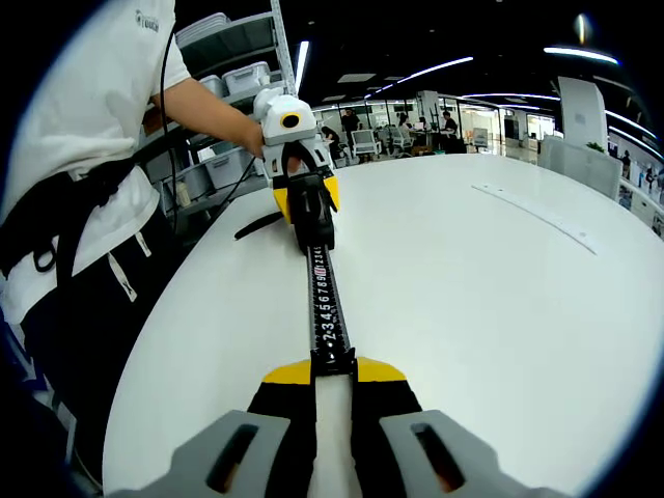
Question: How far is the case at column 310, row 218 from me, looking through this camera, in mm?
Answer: Around 230 millimeters.

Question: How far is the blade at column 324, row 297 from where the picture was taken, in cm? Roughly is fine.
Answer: Roughly 17 centimeters from the viewpoint.

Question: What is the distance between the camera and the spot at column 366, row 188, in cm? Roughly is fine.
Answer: 45 centimeters from the camera.

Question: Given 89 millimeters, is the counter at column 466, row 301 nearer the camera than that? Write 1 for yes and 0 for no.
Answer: 0

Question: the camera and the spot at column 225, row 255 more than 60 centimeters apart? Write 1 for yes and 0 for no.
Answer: 0

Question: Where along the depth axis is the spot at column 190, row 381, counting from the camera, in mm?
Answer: I'd estimate 121 millimeters.

